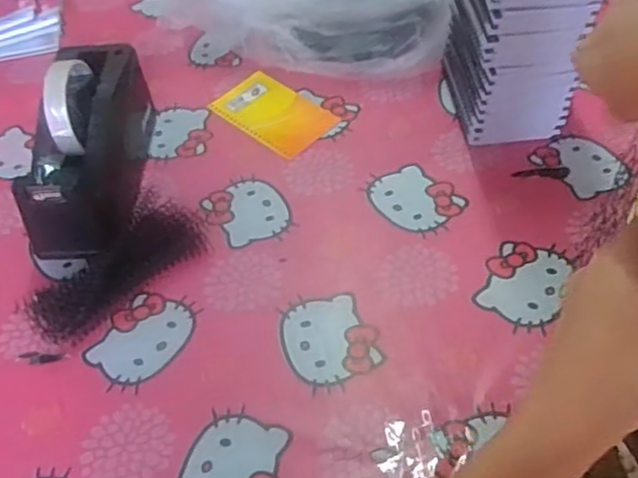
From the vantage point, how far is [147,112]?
0.684m

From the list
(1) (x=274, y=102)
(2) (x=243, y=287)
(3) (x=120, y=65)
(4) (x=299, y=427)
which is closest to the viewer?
(4) (x=299, y=427)

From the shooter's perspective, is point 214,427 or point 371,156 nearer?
point 214,427

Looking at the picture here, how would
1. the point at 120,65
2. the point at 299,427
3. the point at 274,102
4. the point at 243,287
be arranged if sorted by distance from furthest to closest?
the point at 274,102 > the point at 120,65 > the point at 243,287 > the point at 299,427

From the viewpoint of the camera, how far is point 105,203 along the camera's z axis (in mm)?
571

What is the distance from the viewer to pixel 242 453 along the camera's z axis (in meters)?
0.467

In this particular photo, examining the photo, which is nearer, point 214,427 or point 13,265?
point 214,427

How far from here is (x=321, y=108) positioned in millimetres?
699

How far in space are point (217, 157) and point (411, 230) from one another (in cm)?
22.0

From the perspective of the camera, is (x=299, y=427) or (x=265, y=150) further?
(x=265, y=150)

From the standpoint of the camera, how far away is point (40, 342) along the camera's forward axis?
1.768ft

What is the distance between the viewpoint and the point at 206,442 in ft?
1.554

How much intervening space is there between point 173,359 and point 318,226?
0.579 ft

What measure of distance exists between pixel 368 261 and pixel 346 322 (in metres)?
0.066

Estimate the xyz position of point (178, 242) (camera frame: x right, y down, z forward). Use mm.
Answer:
(-128, 3, 590)

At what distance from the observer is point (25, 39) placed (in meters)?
0.838

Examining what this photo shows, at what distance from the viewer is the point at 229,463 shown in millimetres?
463

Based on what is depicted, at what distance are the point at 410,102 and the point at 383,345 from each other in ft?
0.978

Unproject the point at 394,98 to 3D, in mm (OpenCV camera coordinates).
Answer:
(82, -152, 703)

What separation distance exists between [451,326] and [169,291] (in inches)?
9.49

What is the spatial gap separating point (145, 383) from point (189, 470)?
0.083 m

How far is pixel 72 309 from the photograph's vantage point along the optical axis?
54.7 centimetres

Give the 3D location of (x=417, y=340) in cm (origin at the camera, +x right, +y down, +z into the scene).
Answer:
(7.9, 8.1, 51.8)
